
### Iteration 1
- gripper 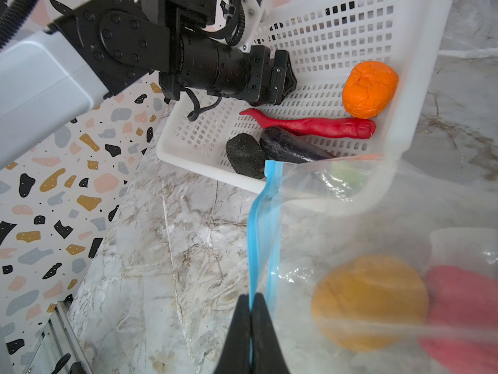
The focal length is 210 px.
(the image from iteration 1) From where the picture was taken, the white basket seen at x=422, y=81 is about 16.2 centimetres away.
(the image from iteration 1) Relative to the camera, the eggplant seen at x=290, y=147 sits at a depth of 28.5 centimetres.

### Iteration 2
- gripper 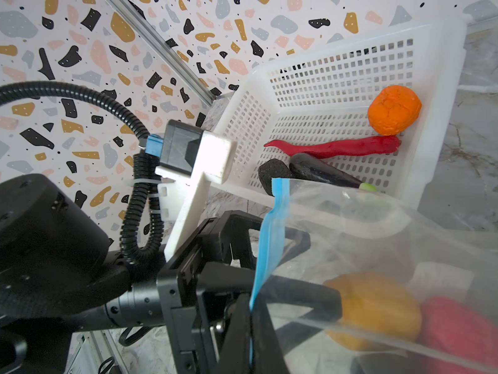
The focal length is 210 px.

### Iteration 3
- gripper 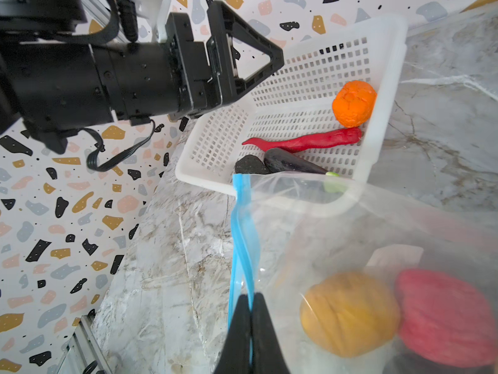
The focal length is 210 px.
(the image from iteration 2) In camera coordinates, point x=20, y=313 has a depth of 11.9 centimetres.
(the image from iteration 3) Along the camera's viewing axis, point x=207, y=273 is 39.7 centimetres out.
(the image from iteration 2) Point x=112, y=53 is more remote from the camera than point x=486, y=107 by 31.6 centimetres.
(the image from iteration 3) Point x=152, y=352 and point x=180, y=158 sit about 34.5 centimetres from each other.
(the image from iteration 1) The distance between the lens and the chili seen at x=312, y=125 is 30.2 centimetres.
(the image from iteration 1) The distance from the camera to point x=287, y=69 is 30.1 centimetres.
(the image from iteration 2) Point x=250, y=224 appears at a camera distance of 20.2 centimetres.
